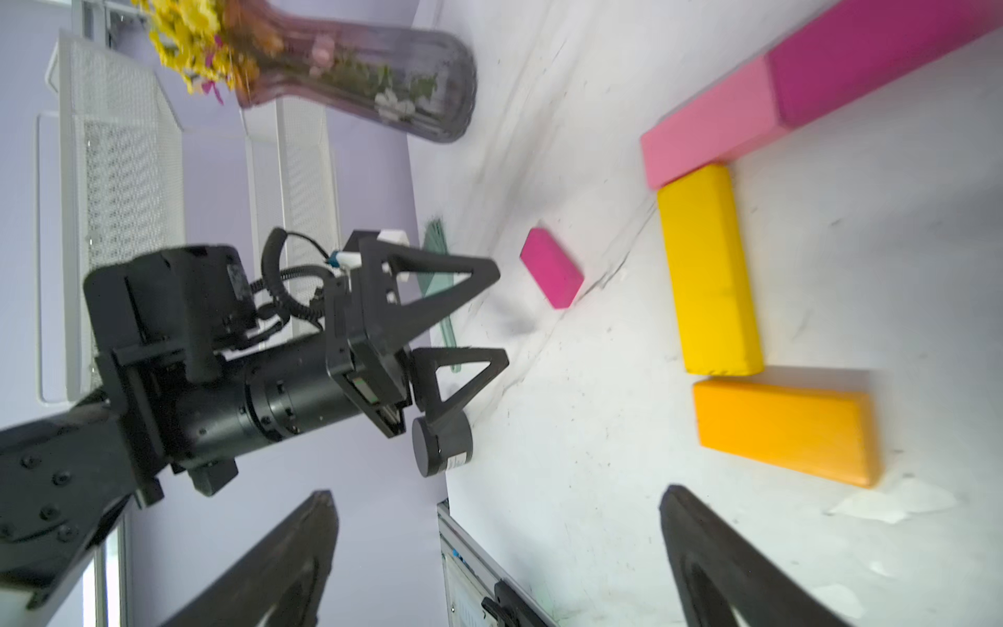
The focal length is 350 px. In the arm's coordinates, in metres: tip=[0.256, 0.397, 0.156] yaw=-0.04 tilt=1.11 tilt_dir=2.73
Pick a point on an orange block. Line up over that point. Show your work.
Orange block: pixel (787, 429)
Spot straight below the gripper: (750, 416)
Offset right in the image: about 0.013 m
Offset up in the image: about 0.000 m
Image right, in the arm's axes = (cos(yaw), sin(yaw)) = (cos(-0.04), sin(-0.04)) = (0.999, -0.040)
Image up, in the arm's axes = (-sin(yaw), cos(yaw)) = (0.040, 0.999)
Move = offset right * image right + offset up * image up = 0.013 * (0.999, -0.040) + 0.000 * (0.040, 0.999) = (0.013, -0.001) m
Target = tip + move = (0.256, 0.397) + (0.013, -0.001) = (0.269, 0.396) m
Distance to move = sqrt(0.013^2 + (-0.001)^2) = 0.013 m
Lined up to begin with (within 0.02 m)? 0.013 < 0.02, so yes
